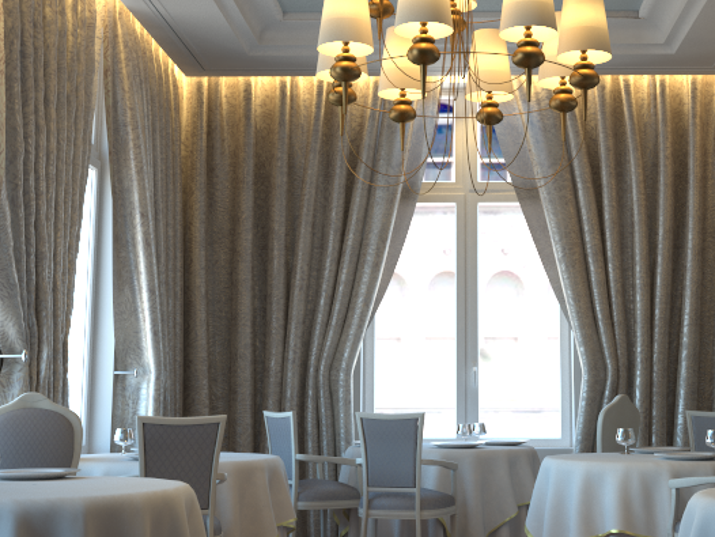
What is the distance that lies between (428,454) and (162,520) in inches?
160

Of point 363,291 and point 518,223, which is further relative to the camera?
point 518,223

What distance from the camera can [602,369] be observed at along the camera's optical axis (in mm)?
10221

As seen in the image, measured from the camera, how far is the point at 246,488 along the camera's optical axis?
7347 mm

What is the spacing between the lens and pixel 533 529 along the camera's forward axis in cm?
750

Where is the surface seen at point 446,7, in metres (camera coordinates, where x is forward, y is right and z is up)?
(5.12, 0.38, 1.12)

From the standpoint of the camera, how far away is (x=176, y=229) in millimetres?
10482

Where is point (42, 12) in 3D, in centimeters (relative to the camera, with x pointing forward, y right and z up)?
(750, -193, 157)

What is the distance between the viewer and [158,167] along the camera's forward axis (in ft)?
32.2

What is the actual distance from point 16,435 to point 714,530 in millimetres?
3565

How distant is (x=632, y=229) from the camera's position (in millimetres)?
10528

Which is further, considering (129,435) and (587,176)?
(587,176)

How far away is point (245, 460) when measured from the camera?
7.40m

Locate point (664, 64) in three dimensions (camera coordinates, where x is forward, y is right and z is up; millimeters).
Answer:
(10210, 2651, 1763)

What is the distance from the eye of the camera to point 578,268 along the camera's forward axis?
10309 millimetres

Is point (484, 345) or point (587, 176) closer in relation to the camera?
point (587, 176)

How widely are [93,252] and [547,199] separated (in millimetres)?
3842

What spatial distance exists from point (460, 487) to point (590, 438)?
6.05 feet

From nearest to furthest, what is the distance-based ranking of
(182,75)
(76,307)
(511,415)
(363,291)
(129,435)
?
(129,435) < (76,307) < (363,291) < (182,75) < (511,415)

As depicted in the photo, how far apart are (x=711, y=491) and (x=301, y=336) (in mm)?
6072

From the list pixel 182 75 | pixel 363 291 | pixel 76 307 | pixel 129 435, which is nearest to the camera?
pixel 129 435

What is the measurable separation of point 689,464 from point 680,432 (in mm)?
3355

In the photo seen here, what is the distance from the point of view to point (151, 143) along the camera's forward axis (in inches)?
379
